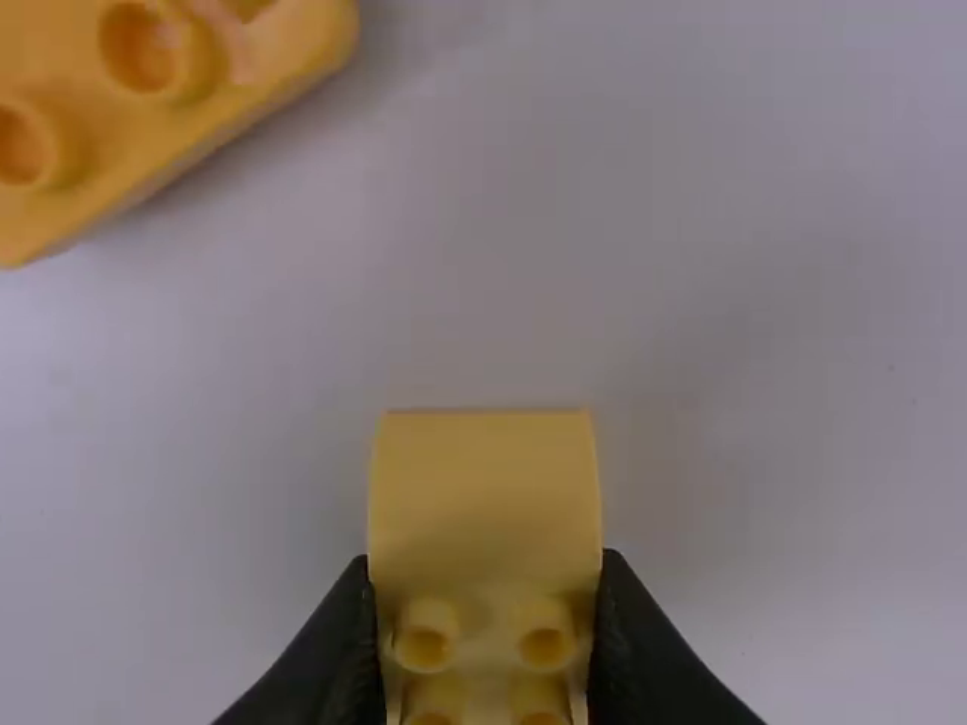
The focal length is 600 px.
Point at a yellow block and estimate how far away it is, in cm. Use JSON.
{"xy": [485, 499], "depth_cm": 8.0}
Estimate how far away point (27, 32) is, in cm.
5.3
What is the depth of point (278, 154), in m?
0.076
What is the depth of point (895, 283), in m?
0.083
